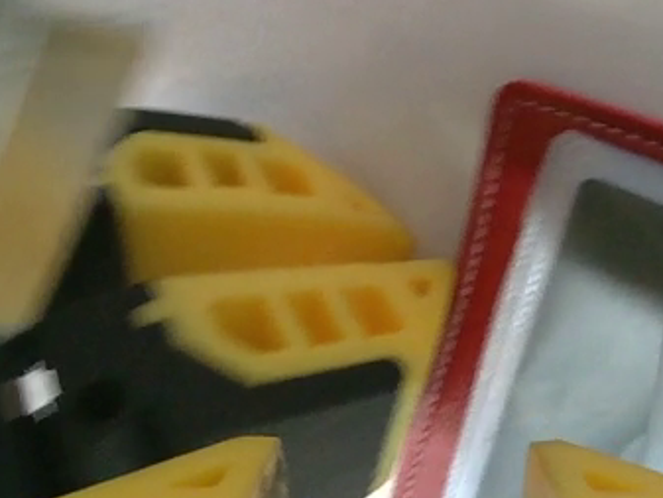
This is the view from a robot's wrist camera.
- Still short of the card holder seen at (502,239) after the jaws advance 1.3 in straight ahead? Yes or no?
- Yes.
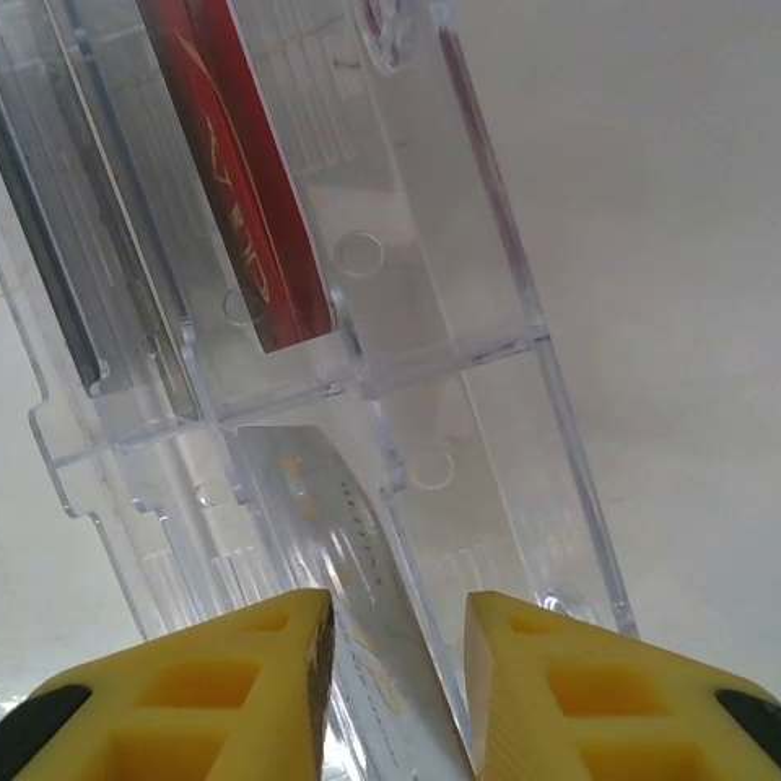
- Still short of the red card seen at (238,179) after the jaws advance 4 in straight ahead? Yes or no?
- No.
